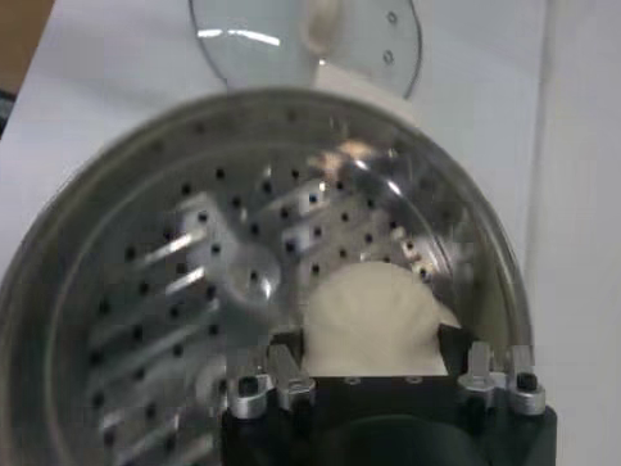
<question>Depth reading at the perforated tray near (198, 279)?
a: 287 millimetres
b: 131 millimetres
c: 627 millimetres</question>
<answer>a</answer>
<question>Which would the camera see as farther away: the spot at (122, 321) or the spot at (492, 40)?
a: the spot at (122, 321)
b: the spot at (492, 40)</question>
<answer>b</answer>
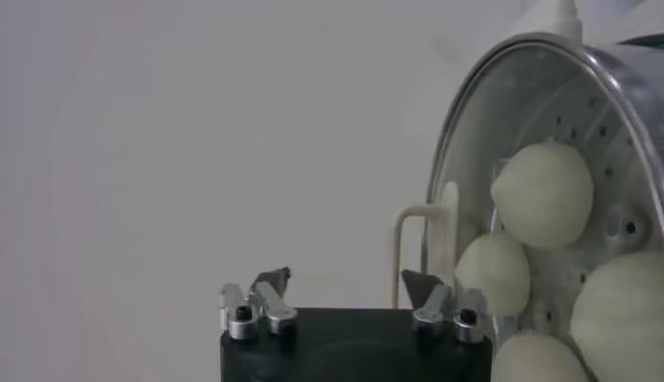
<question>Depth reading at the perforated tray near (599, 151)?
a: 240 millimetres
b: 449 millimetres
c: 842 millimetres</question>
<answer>a</answer>
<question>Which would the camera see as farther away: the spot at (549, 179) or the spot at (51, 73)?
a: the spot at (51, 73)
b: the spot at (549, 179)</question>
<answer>a</answer>
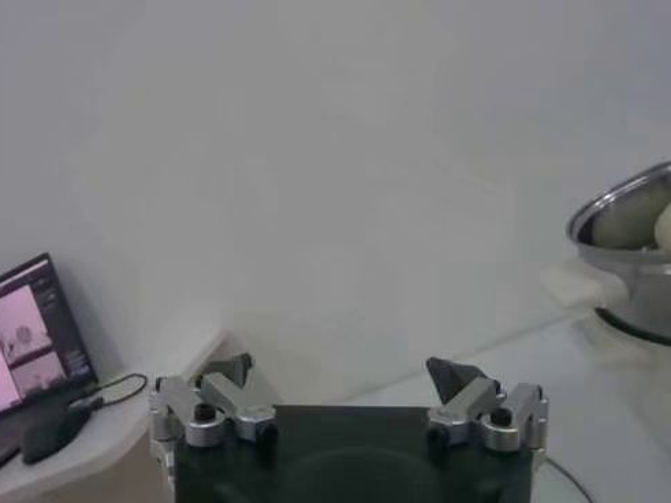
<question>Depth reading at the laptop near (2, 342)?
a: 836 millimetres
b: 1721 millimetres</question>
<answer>a</answer>
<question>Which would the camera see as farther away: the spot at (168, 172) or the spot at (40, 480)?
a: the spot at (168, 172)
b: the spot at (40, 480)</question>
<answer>a</answer>
